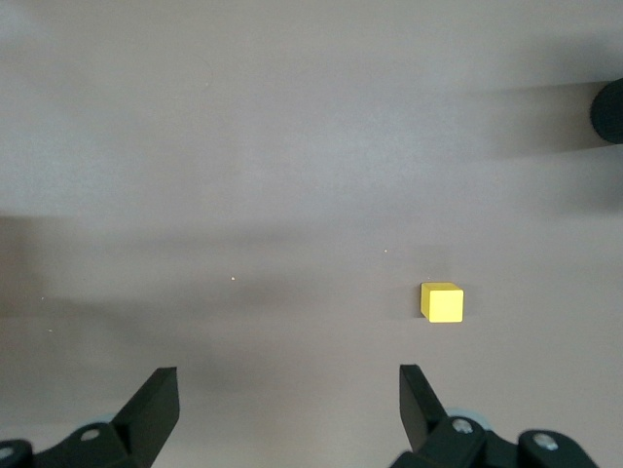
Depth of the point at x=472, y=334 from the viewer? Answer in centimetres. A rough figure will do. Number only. 62
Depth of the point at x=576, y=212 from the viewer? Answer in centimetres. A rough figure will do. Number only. 59
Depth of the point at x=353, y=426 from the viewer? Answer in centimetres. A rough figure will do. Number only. 64
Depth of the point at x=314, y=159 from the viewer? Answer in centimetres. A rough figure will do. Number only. 58
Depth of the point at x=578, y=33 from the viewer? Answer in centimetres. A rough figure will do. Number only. 55
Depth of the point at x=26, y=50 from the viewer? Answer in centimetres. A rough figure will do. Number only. 56
